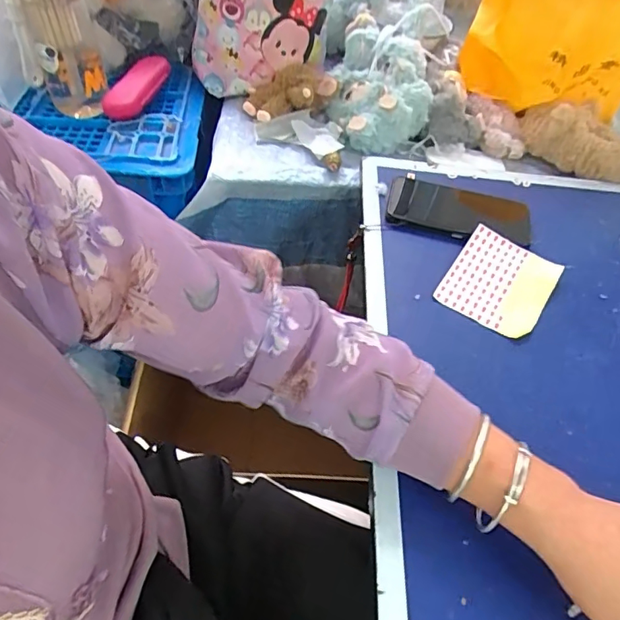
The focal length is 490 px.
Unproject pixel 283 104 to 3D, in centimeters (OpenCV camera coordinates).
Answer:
(-3.8, -28.9, 69.6)

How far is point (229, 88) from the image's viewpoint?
71.0 cm

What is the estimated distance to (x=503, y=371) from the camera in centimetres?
45.2

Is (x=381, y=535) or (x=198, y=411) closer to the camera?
(x=381, y=535)

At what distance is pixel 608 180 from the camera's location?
0.659 m

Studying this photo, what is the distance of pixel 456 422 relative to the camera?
0.349m

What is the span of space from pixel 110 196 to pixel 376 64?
1.891ft

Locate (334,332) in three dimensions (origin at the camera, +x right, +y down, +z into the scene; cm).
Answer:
(1.7, 1.6, 35.8)

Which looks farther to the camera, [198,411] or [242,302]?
[198,411]

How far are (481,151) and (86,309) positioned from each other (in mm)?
630

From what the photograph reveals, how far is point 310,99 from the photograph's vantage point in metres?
0.667

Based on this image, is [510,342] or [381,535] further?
[510,342]

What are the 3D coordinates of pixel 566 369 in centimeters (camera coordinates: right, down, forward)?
(23.7, 5.5, 45.6)

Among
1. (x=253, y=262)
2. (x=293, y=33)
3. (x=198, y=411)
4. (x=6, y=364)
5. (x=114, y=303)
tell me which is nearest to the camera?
(x=6, y=364)

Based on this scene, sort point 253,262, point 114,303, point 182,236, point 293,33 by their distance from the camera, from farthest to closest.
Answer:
point 293,33 → point 253,262 → point 182,236 → point 114,303

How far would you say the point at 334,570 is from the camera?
0.418 m

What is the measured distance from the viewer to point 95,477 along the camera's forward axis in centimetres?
27.9

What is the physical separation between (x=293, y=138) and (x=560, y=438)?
48.7 centimetres

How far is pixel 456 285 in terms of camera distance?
0.518 m

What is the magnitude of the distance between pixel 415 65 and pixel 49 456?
2.108 ft

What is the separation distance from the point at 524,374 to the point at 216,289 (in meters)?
0.299

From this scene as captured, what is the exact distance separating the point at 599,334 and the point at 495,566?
0.268 meters

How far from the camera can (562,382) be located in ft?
1.467
